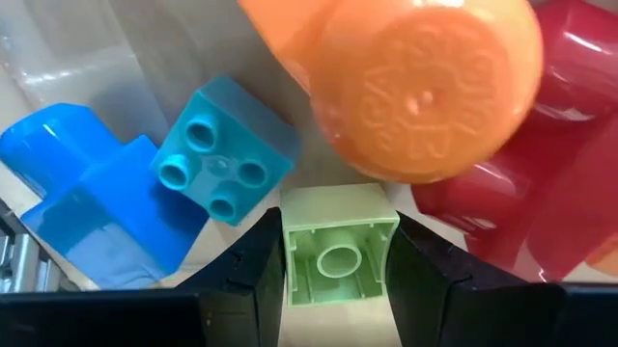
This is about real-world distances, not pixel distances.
Compute the norm of the vector from the point at [101, 38] to the point at [76, 29]. Answer in a sentence.
I'd say 0.3 inches.

Compute the norm of the vector from the point at [350, 285] to the point at [212, 99]. Answer in a sentence.
I'd say 2.7 inches.

Compute the norm of the vector from the point at [386, 273] to the point at [306, 194]. Answer in a sentence.
I'd say 1.3 inches.

I want to know how far the point at [50, 244] is from the camera. Tell me briefly.
About 3.8 inches from the camera.

I want to know how far the point at [350, 285] is from the camera. Tell me briefly.
Maybe 3.9 inches.

The point at [212, 99] — depth? Tell me briefly.
3.3 inches from the camera.

Depth estimate for the point at [76, 29], please. Tell me briefly.
Close to 3.8 inches.

How far away from the viewer does the point at [386, 273] sit? Answer in a sentence.
I'd say 3.6 inches.

